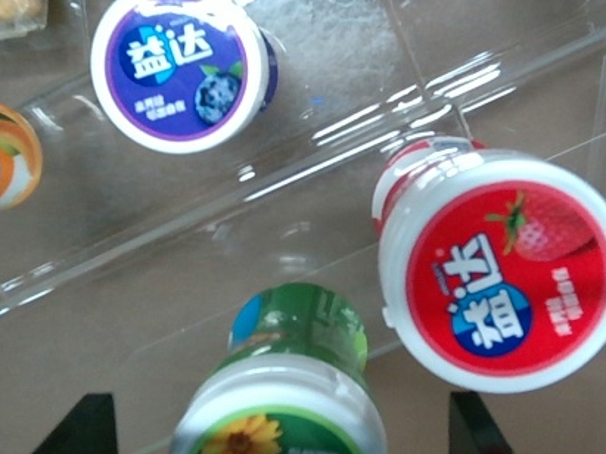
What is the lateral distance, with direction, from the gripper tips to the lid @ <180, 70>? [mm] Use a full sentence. To line the gripper up with the lid @ <180, 70>, it needs to move 36 mm to the left.
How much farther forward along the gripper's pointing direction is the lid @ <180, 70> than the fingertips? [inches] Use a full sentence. In the gripper's forward direction, the gap from the tips to the lid @ <180, 70> measures 1.4 in.
